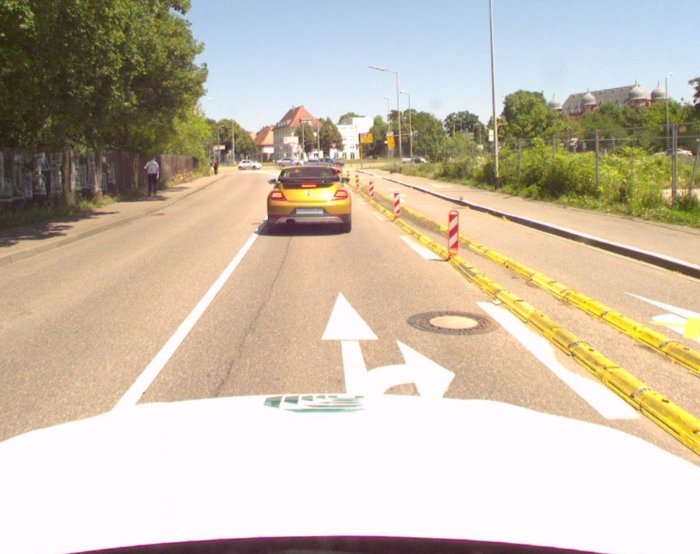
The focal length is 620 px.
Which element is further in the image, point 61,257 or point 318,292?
point 61,257

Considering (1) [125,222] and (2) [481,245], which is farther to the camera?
(1) [125,222]

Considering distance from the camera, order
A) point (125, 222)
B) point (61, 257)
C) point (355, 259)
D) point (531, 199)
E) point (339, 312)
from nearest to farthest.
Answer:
point (339, 312) < point (355, 259) < point (61, 257) < point (125, 222) < point (531, 199)

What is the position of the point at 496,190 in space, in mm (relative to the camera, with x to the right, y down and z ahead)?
(5748, -3504, 25035)

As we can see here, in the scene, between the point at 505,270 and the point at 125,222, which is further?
the point at 125,222

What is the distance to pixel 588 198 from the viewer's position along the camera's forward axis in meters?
16.8

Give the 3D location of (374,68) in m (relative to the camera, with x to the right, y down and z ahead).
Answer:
(1.91, -16.92, 49.27)

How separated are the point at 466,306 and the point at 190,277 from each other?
405 cm

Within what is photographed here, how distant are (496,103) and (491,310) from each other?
19798 mm

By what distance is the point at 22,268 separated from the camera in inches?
384

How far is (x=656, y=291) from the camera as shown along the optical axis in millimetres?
7694

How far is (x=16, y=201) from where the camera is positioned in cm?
1582

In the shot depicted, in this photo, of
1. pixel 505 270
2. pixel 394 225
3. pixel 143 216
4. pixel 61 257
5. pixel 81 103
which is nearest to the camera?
pixel 505 270

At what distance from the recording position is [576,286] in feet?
25.9

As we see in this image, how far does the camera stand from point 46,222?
1601cm

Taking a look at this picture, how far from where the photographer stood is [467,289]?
7741 mm

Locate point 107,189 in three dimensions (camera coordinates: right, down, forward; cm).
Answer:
(-949, -333, 2323)

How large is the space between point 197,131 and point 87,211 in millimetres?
12764

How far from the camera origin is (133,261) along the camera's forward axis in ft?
33.4

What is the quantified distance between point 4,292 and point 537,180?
59.9 ft

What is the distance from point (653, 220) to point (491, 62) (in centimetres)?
1297

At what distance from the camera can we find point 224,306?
6.90 m

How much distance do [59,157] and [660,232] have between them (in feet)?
53.5
